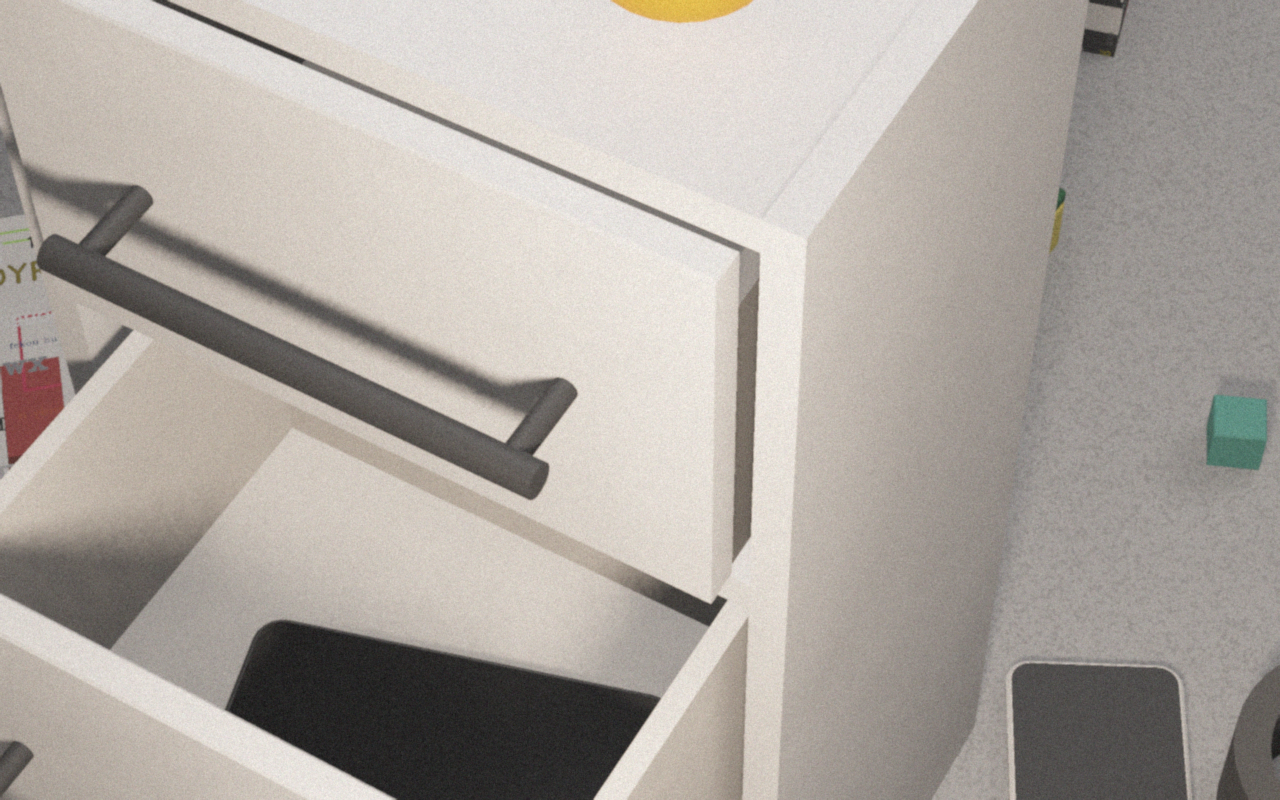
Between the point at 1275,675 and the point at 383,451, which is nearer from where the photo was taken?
the point at 383,451

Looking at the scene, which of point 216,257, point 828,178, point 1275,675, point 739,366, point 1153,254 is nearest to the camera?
point 828,178

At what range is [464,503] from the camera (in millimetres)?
999

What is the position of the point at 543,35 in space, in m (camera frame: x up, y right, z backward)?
(0.093, -0.025, -0.712)

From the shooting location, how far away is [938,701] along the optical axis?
3.453 feet

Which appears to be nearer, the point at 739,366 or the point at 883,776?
the point at 739,366

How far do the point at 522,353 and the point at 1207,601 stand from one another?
1.701 feet

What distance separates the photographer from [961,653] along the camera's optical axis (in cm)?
105.5

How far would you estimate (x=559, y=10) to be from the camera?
2.354 ft

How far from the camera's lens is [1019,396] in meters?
0.960

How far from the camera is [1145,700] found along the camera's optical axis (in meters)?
1.141

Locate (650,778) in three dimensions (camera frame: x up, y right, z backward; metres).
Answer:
(-0.110, 0.003, -0.815)

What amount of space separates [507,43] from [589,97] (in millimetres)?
28

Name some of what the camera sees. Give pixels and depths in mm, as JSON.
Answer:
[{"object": "phone", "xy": [434, 716], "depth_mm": 941}]

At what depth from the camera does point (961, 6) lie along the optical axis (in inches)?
28.19

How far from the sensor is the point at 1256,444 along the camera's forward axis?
1207 mm

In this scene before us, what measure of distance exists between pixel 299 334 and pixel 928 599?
26.7 cm

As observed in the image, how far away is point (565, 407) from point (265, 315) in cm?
11.1
